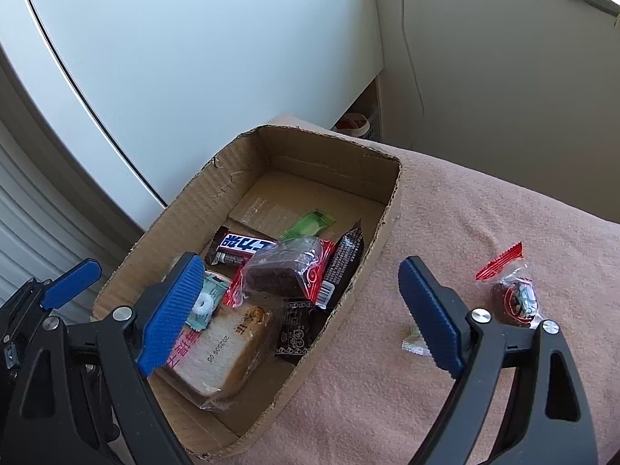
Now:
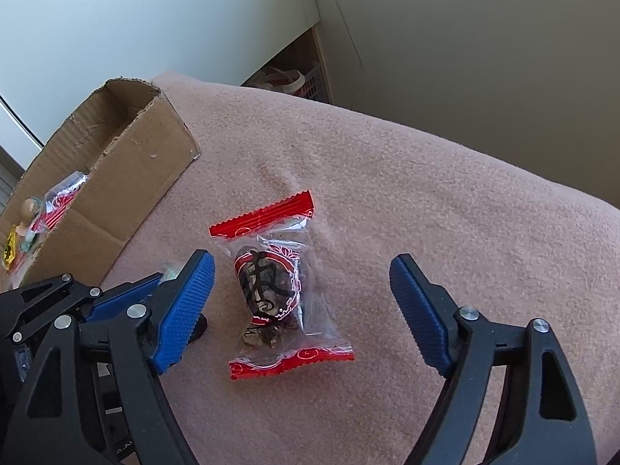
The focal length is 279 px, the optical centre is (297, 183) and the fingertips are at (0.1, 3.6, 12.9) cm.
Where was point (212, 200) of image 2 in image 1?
[437, 254]
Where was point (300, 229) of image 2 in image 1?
[523, 269]
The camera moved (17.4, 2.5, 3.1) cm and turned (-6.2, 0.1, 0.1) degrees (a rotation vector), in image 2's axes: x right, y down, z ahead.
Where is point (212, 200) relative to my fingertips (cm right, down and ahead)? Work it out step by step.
In image 1: (437, 254)
Lens distortion: too large to triangulate
Depth by eye ≈ 18.3 cm
Right of the camera ≈ -5.8 cm
Down from the camera ≈ 1.2 cm
From the fingertips = (right, down, depth) - fingertips = (-5.8, 1.2, 18.3) - (0.1, 3.6, 12.9) = (-5.9, -2.4, 5.4) cm
Between the fingers? no
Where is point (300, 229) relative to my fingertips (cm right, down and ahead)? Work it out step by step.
In image 1: (523, 269)
Lens distortion: too large to triangulate
Depth by eye ≈ 13.6 cm
Right of the camera = (x - centre x) × depth / focal length = (300 - 297) × 13.6 / 279 = 0.1 cm
Down from the camera = (y - centre y) × depth / focal length = (229 - 183) × 13.6 / 279 = 2.2 cm
From the fingertips = (right, down, depth) - fingertips = (0.1, 2.2, 13.6) - (0.1, 3.6, 12.9) = (0.0, -1.4, 0.7) cm
Between the fingers? maybe
